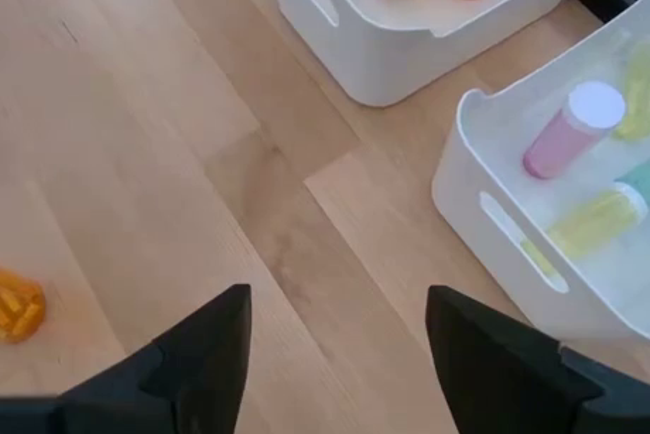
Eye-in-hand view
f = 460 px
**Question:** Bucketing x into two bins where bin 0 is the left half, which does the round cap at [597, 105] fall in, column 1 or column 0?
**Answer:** column 1

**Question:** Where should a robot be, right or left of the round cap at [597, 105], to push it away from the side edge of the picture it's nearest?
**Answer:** right

